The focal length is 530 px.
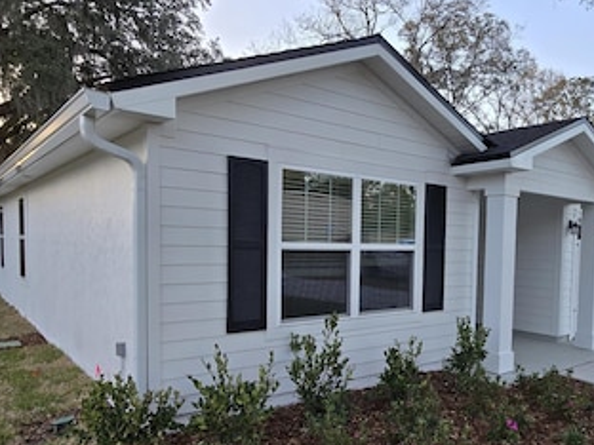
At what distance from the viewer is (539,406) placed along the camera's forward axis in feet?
15.1

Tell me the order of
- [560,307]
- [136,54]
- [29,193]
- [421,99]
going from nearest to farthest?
[421,99], [560,307], [29,193], [136,54]

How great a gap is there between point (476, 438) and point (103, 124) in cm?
381

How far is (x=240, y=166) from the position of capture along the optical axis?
470cm

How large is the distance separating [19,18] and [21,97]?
1.99 metres

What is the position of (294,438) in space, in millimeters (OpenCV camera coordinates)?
(-5, 1712, 4083)

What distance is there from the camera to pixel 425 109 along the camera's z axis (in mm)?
5677

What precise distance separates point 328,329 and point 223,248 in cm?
120

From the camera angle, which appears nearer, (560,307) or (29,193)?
(560,307)

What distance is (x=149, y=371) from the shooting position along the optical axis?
4.30 metres

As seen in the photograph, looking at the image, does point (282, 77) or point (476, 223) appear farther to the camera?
point (476, 223)

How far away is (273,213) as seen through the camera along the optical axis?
480cm

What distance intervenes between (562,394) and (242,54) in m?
18.4

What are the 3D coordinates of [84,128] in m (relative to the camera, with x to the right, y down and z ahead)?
(-1.46, -0.64, 4.30)

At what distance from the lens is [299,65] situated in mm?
4843

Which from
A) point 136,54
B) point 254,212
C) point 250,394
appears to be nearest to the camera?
point 250,394

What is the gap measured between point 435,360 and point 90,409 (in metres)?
3.67

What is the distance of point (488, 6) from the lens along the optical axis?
20653mm

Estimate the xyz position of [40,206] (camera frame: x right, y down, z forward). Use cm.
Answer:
(-369, -15, 889)

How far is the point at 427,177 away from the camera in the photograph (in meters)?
5.80

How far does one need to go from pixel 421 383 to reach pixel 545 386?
127 cm

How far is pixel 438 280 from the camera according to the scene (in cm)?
581

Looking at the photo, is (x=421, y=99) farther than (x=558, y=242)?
No
